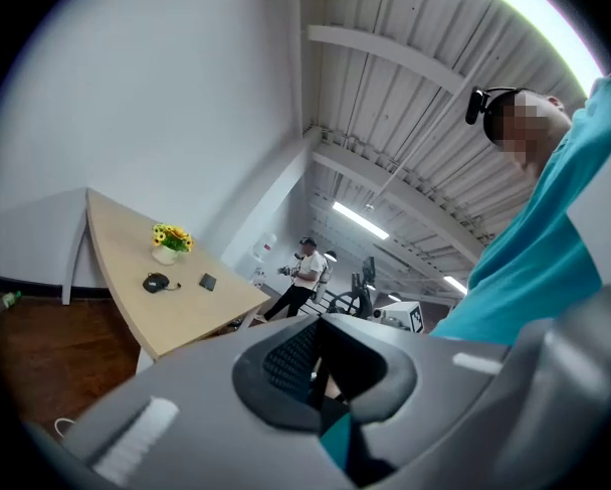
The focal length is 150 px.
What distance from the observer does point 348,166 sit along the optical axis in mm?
2002

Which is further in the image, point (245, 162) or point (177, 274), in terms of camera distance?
point (245, 162)

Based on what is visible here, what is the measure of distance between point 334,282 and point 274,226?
3.01m

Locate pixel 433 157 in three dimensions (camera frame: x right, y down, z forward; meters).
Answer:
(1.562, -1.074, 1.352)

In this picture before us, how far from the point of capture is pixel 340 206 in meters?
2.60

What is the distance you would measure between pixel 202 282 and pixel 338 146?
8.091 feet

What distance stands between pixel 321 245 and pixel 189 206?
4.45 metres

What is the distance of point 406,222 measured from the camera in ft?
9.00

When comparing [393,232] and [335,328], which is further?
[393,232]

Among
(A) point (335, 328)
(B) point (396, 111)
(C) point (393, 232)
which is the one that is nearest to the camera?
(A) point (335, 328)

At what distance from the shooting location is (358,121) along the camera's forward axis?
1.56 meters

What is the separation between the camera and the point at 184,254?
2.606 feet

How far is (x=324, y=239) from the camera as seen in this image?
17.280 ft

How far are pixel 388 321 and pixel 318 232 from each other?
5.04m

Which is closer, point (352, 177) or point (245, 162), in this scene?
point (245, 162)

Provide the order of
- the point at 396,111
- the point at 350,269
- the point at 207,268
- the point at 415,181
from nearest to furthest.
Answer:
the point at 207,268 < the point at 396,111 < the point at 415,181 < the point at 350,269

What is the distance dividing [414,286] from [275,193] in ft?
18.33

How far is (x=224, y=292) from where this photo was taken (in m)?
0.74

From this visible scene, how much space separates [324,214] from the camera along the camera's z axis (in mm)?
4480

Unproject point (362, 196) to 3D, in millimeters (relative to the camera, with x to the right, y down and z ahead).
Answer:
(1162, -995, 2919)

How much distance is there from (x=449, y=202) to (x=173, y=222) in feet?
10.88

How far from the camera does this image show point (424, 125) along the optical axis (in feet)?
3.60

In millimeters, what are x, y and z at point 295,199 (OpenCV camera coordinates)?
(-220, -1022, 3343)
